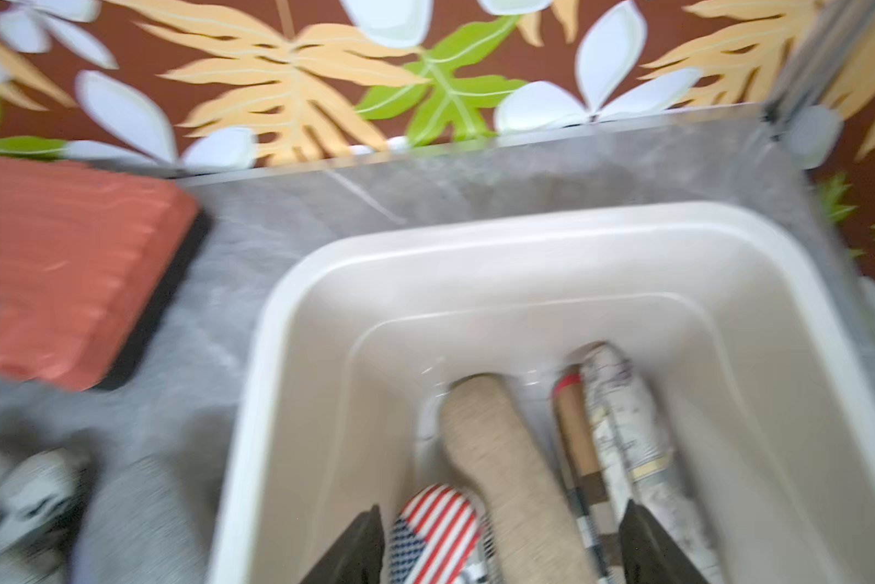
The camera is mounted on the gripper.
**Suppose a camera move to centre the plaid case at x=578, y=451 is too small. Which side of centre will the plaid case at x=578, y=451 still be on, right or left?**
right

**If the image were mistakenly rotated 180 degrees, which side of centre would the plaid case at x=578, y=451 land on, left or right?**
left

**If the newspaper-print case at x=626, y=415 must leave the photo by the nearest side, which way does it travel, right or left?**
right

